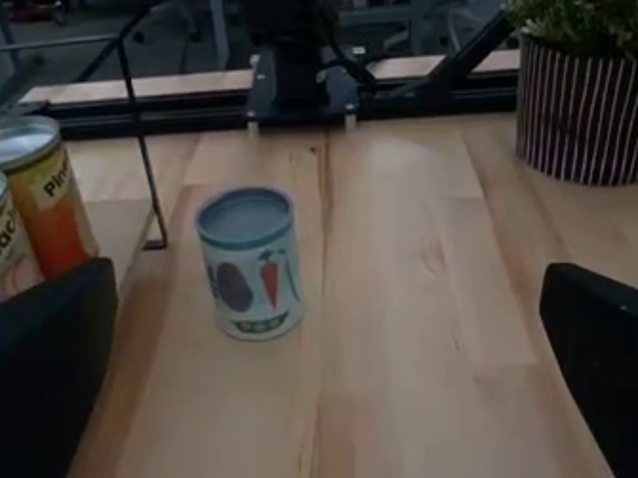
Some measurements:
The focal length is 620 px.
After turning this image a quarter turn counterclockwise, is the blue-grey-topped can seen at [242, 219] above or below the orange can seen at [14, 145]?

above

Which direction, left or right, in the image should the blue-grey-topped can seen at [242, 219] be carried to place it onto the orange can seen at [14, 145]?

left

